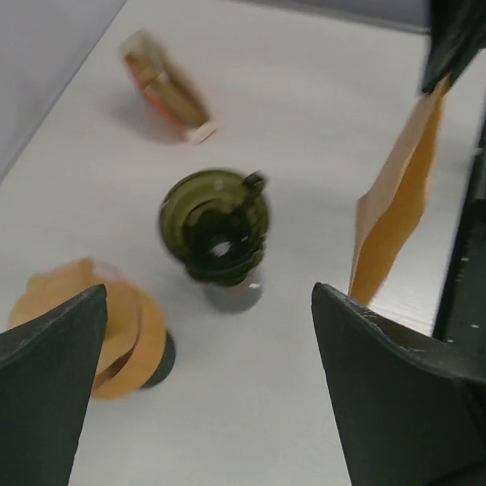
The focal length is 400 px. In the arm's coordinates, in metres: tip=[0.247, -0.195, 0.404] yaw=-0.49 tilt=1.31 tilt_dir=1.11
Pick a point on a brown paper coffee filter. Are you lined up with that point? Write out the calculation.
Brown paper coffee filter: pixel (390, 210)
Where the gripper would land, going straight down: (253, 385)
Gap right in the picture ≈ 0.085 m
Gap up in the picture ≈ 0.049 m
Picture right, in the arm's axes = (cos(yaw), sin(yaw)) = (cos(-0.49), sin(-0.49)) = (0.882, -0.471)
Picture up, in the arm's axes = (-sin(yaw), cos(yaw)) = (0.471, 0.882)
Move = gap right × picture right + gap up × picture up = 0.085 × (0.882, -0.471) + 0.049 × (0.471, 0.882) = (0.098, 0.003) m
Goal = tip + move = (0.247, -0.195) + (0.098, 0.003) = (0.345, -0.192) m
Distance to move = √(0.098² + 0.003²) = 0.098 m
Lined up (within 0.02 m)? 0.098 ≥ 0.02, so no
